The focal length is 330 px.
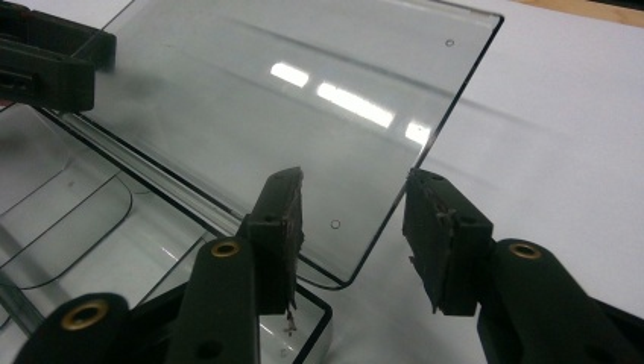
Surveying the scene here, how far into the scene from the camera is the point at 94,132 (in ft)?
0.48

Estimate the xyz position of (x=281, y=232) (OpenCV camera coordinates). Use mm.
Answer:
(-9, 11, 72)

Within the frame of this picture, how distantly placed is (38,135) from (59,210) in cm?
7.1

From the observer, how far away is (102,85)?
17.6 centimetres

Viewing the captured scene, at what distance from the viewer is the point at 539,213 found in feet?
0.51

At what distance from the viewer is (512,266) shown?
61 millimetres

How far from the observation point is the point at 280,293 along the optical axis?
76 mm

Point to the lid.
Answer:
[304, 99]

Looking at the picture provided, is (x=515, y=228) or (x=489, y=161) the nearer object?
(x=515, y=228)

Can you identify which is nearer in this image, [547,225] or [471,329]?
[471,329]

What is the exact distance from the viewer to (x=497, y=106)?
198mm

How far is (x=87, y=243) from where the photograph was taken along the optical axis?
0.522 ft

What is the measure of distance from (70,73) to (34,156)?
0.10 m

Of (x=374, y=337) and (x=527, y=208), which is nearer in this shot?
(x=374, y=337)

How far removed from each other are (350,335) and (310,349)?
5.1 cm

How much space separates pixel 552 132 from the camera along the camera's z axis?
7.23 inches

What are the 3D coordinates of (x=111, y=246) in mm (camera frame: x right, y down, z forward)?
(-101, 31, 158)

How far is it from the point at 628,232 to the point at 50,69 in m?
0.26
